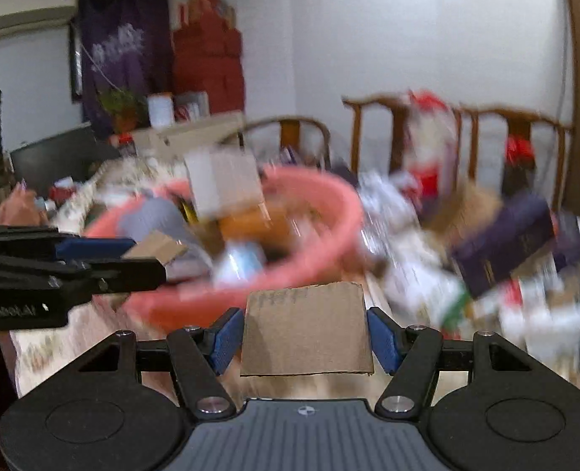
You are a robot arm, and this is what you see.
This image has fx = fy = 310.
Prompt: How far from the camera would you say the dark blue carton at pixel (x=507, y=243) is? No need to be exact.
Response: Roughly 26cm

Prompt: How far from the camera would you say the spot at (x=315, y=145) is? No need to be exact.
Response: Roughly 159cm

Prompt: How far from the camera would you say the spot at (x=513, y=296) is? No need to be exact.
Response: Roughly 27cm

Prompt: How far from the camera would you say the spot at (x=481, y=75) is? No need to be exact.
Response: Roughly 105cm

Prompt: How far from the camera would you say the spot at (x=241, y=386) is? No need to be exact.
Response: Roughly 26cm

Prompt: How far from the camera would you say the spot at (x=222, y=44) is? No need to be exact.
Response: Roughly 149cm

